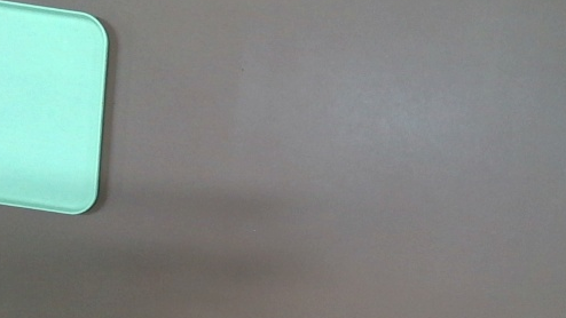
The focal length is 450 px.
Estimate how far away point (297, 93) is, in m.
0.583
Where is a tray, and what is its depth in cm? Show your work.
Pixel: (20, 68)
Endpoints: (8, 203), (22, 4)
Span in the image = √((22 − 8)² + (203 − 4)²) = 199 px
True span ≈ 26.5 cm
Distance = focal length × true span ÷ span in the image = 450 × 26.5 ÷ 199 = 59.9 cm
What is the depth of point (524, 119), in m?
0.581
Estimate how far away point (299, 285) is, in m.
0.623
